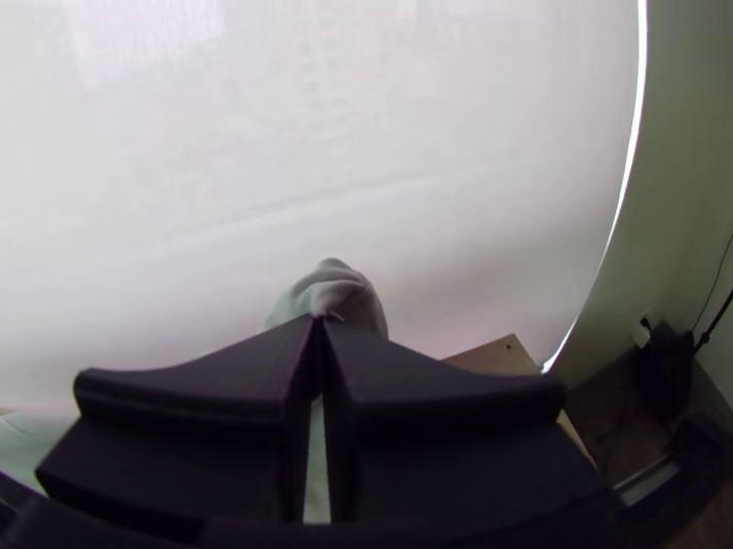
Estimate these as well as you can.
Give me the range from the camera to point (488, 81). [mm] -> 314 mm
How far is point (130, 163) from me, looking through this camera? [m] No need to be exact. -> 0.26 m
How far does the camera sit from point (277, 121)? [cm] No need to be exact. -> 28 cm
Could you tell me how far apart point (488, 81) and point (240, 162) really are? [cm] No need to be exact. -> 27 cm
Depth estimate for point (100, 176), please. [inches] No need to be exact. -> 10 in
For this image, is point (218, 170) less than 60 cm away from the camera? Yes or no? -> yes
